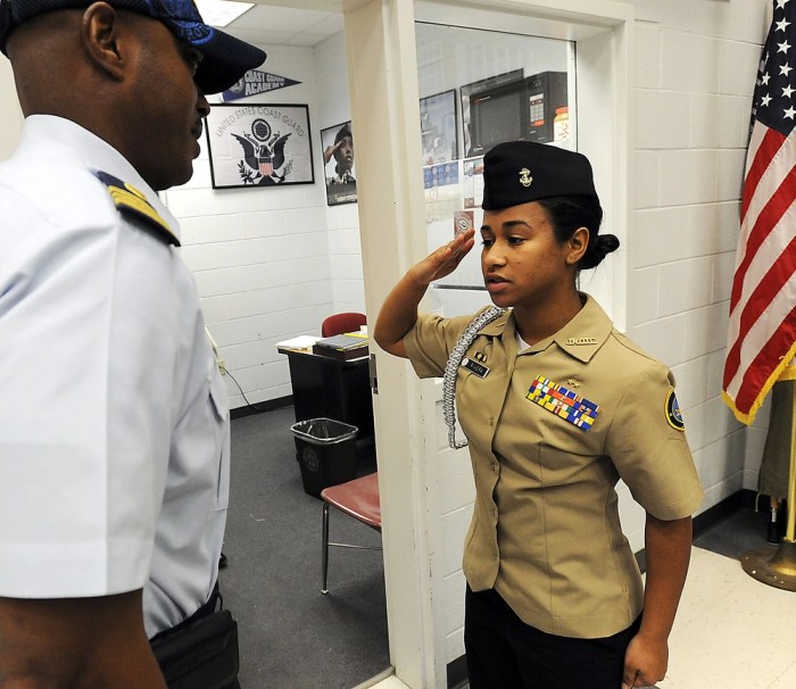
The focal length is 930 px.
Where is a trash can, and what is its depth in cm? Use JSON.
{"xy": [324, 453], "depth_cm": 344.4}
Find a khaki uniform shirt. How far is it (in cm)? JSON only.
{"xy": [561, 463], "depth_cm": 168.7}
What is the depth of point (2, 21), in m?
1.32
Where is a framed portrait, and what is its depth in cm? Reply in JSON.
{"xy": [259, 144], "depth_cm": 465.2}
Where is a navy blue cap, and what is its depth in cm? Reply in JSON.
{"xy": [533, 174], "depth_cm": 167.2}
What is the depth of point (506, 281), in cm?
168.7
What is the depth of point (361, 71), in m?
2.13
